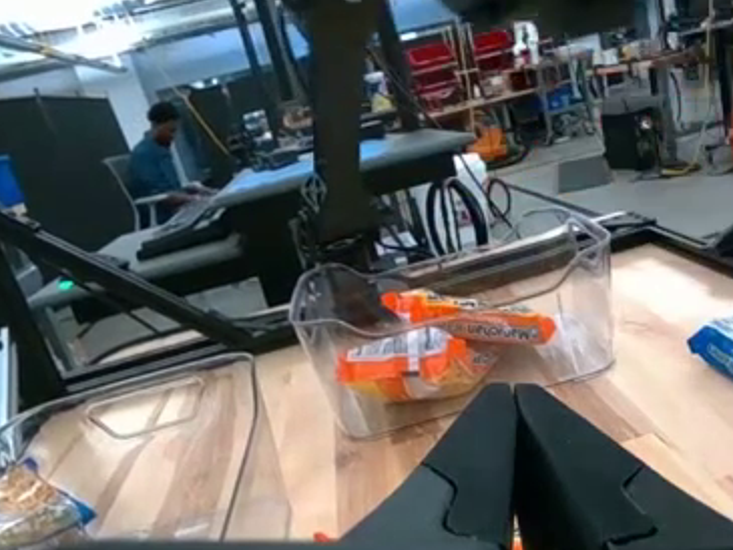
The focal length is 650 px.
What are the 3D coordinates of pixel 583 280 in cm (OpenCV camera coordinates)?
(16.7, 0.4, 48.8)

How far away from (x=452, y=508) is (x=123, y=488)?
0.552 m

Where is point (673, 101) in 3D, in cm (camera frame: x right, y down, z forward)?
(255.7, -145.0, 521.5)

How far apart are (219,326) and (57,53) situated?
5.047 m

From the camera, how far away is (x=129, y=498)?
53.4 cm

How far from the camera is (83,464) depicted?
2.036ft

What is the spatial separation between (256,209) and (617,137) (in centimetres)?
502.0

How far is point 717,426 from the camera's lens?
1.290 feet

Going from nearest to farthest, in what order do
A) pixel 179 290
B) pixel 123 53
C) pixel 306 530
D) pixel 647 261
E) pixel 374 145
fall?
pixel 306 530, pixel 647 261, pixel 179 290, pixel 374 145, pixel 123 53

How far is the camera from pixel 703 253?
26.08 inches

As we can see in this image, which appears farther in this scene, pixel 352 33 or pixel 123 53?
pixel 123 53

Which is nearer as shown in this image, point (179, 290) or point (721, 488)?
point (721, 488)

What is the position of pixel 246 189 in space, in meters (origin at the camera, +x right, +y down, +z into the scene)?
(-0.199, -0.144, 1.157)

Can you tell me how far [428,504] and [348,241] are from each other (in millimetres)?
712

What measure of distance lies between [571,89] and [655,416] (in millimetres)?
5817

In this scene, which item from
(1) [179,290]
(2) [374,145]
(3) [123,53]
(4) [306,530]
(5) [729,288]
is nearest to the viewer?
(4) [306,530]

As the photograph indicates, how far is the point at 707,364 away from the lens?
469mm

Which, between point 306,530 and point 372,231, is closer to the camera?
point 306,530

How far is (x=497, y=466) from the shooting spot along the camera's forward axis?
0.240 ft

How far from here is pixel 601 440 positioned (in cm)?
7.9

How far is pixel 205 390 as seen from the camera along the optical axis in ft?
2.360

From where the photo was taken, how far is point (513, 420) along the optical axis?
0.287 ft

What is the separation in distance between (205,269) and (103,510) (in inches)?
27.19
